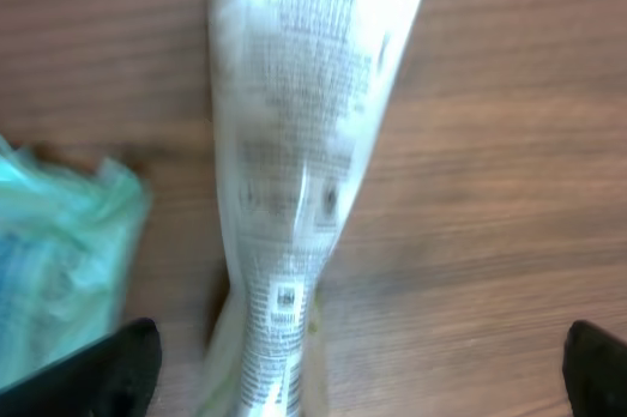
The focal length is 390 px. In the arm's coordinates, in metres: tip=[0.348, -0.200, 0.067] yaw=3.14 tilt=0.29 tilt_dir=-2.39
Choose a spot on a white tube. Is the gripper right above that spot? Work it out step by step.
White tube: pixel (309, 41)
Where the gripper would land: (318, 240)
Error right in the image: about -0.005 m
Error up in the image: about 0.074 m
Image right, in the arm's axes = (cos(yaw), sin(yaw)) = (cos(3.14), sin(3.14)) = (-1.000, 0.002)
Image up, in the arm's axes = (-sin(yaw), cos(yaw)) = (-0.002, -1.000)
Move = error right * image right + error up * image up = -0.005 * (-1.000, 0.002) + 0.074 * (-0.002, -1.000) = (0.005, -0.074) m
New position = tip + move = (0.348, -0.200) + (0.005, -0.074) = (0.353, -0.274) m
Length of the move = sqrt(0.005^2 + (-0.074)^2) = 0.074 m
Lined up (within 0.02 m)? 0.074 >= 0.02, so no
